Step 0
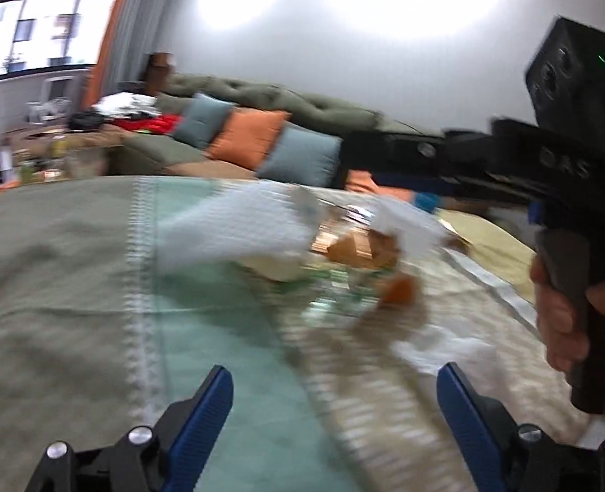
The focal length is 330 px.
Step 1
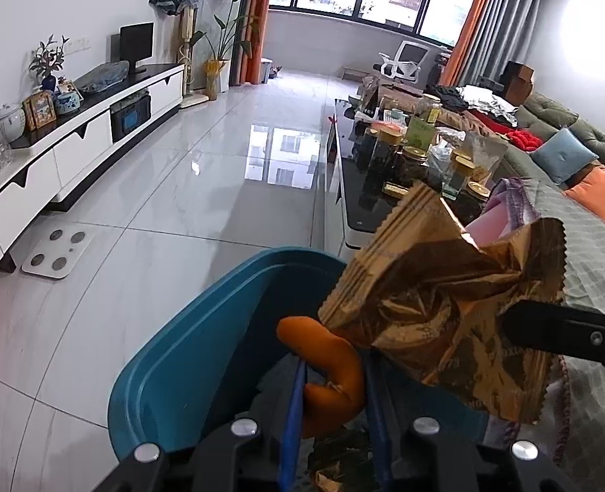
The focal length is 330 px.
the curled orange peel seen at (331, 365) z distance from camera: 0.11 metres
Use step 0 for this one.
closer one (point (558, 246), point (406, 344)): Point (558, 246)
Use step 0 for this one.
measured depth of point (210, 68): 2.62 metres
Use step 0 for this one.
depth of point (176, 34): 2.84 metres
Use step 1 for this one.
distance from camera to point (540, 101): 2.08 metres
